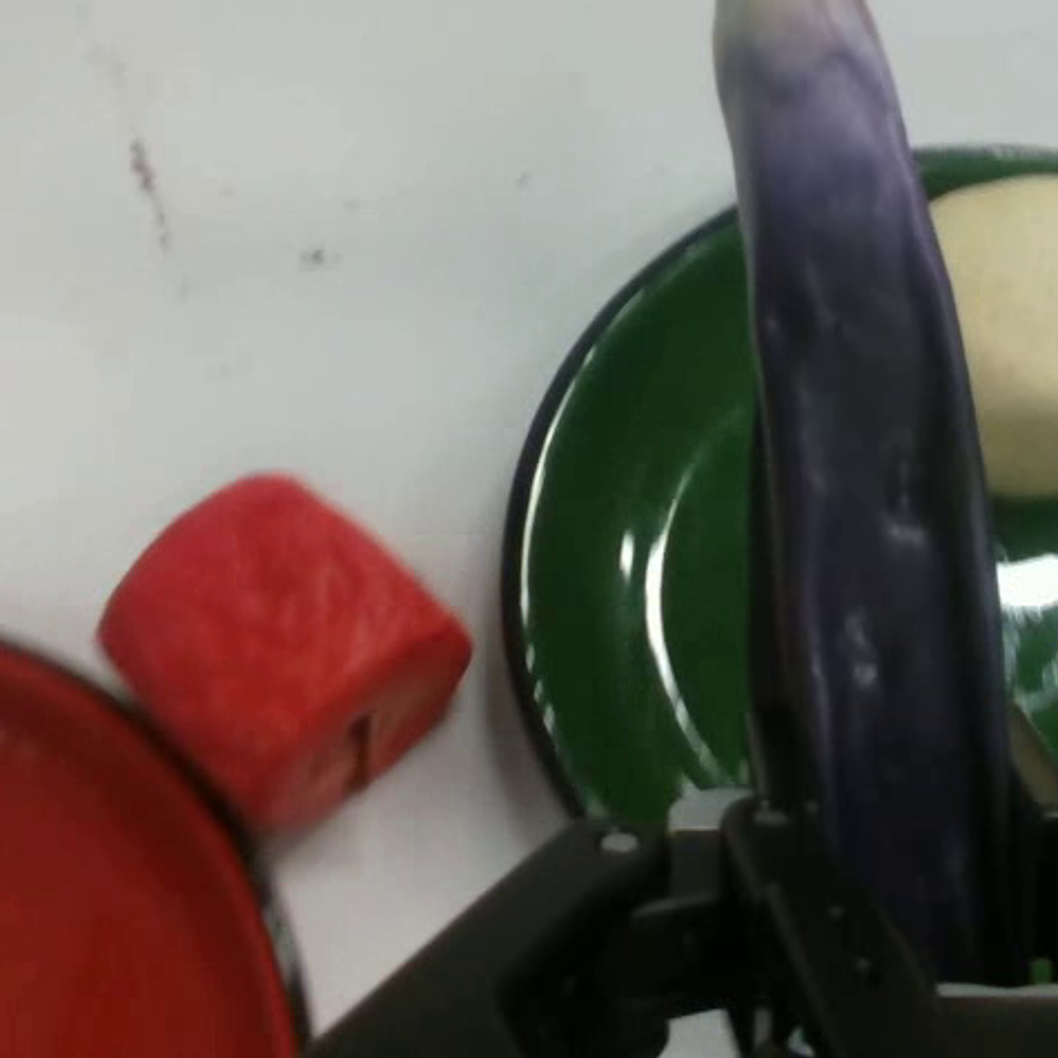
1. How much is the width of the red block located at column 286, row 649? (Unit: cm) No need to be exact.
8 centimeters
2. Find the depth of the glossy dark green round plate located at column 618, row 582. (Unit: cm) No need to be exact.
32 centimeters
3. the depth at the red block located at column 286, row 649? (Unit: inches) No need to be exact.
11 inches
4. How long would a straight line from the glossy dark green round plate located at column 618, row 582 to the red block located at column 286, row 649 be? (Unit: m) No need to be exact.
0.08 meters
